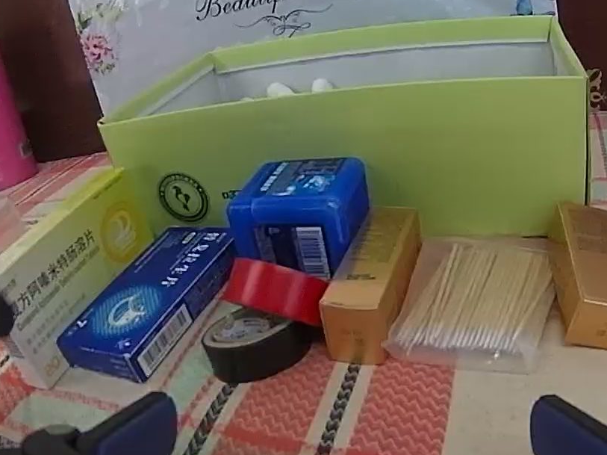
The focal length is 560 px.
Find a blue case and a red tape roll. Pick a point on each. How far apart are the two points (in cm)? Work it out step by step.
Blue case: at (297, 214), depth ≈ 24.8 cm
Red tape roll: at (260, 285), depth ≈ 22.8 cm
Difference across the image ≈ 3.4 cm
Depth difference = 24.8 - 22.8 = 2.0 cm
Straight-line distance = sqrt(difference across the image^2 + depth difference^2) = sqrt(3.4^2 + 2.0^2) = 3.9 cm
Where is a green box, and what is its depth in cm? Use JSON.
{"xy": [463, 120], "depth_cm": 25.8}
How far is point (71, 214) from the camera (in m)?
0.27
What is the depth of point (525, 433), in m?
0.18
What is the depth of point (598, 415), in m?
0.18
